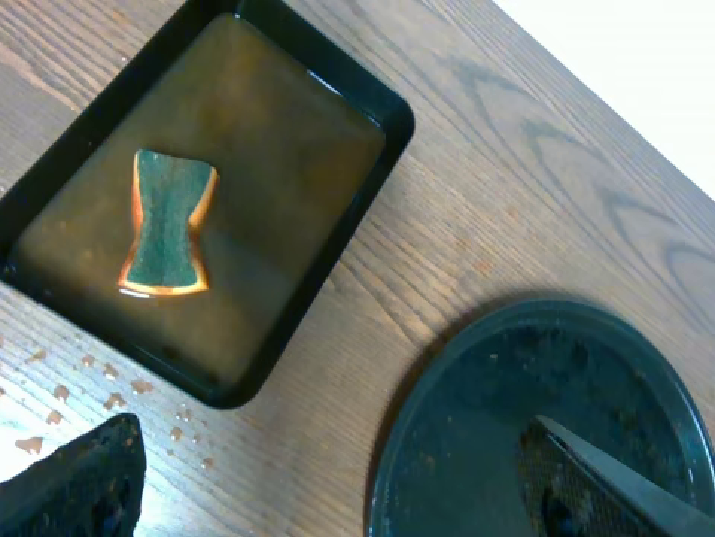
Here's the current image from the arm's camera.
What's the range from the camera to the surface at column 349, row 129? The depth is 401 millimeters.
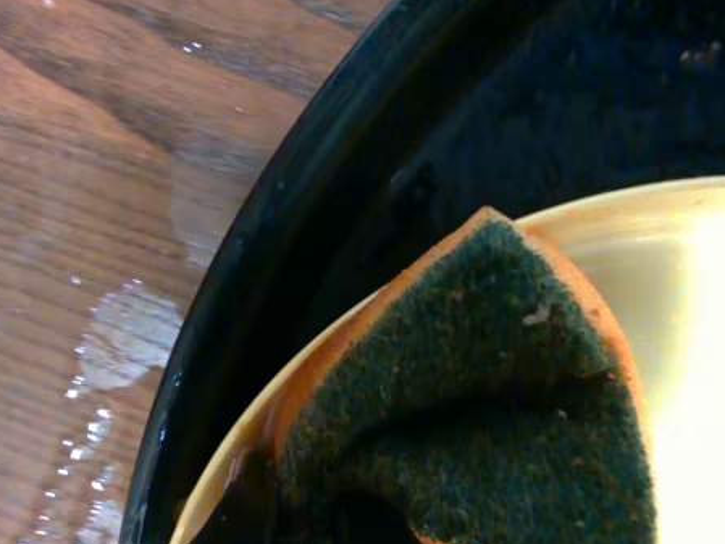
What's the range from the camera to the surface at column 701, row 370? The depth is 108 millimeters.
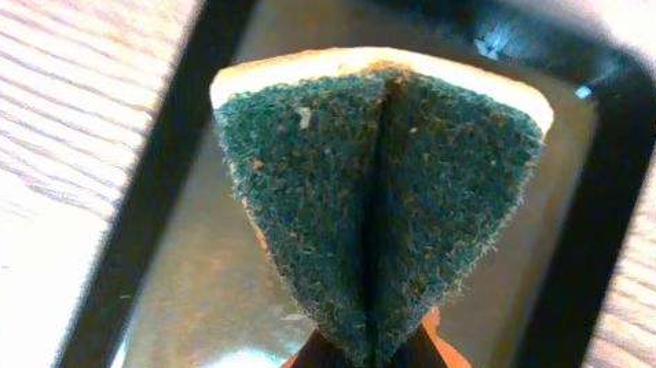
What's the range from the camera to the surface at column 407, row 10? The depth is 206 millimeters.
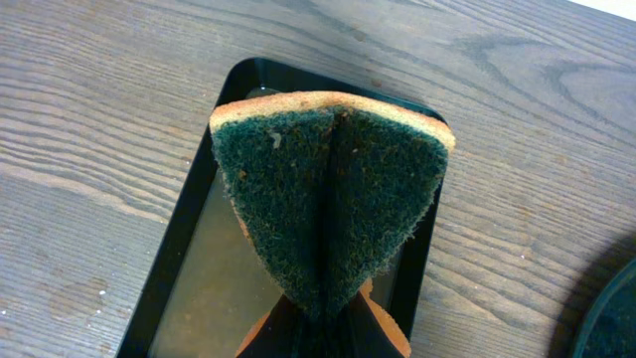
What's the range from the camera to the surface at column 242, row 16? The depth is 320 millimeters.
